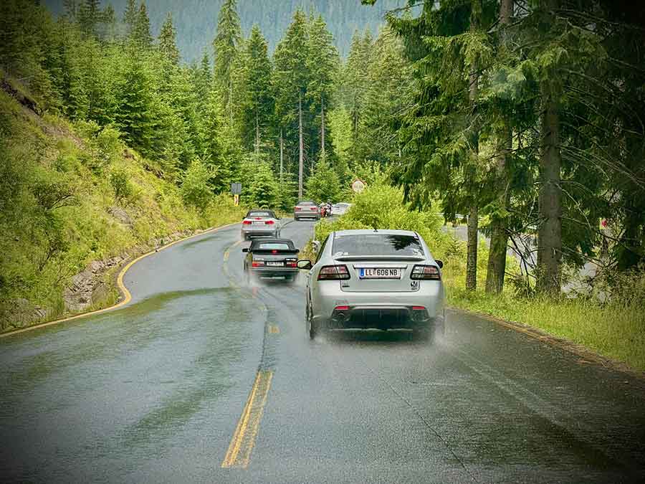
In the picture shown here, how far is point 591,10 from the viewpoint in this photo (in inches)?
686

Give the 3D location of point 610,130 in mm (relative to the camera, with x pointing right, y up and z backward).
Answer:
(7059, 2725, -17625)

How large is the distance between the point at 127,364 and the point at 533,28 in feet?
39.1

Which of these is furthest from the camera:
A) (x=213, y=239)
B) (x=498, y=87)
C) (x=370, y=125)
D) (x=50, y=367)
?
(x=213, y=239)

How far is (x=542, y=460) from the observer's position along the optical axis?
18.6 feet

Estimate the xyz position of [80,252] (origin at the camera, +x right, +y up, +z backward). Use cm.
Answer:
(-1072, -44, -3184)

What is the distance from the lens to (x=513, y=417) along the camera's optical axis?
7039mm

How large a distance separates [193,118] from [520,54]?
204ft

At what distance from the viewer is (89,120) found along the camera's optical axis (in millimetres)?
53844

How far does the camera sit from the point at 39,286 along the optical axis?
23.4 metres

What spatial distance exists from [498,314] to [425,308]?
5.00 meters

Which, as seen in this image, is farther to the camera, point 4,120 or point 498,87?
point 4,120

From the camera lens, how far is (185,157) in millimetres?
70938

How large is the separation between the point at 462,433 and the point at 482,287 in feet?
79.0

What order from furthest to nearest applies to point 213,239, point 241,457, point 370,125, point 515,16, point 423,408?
point 213,239
point 370,125
point 515,16
point 423,408
point 241,457

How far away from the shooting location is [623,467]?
5.51 metres

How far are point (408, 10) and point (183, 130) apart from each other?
5374 cm

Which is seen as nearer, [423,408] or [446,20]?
[423,408]

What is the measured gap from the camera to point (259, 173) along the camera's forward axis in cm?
7775

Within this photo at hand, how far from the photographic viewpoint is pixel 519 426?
6.71 metres

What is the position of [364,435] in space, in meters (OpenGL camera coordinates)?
(0.37, -1.72, -6.38)

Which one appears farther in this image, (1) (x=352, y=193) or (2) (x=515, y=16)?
(1) (x=352, y=193)

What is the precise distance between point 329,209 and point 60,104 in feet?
75.7
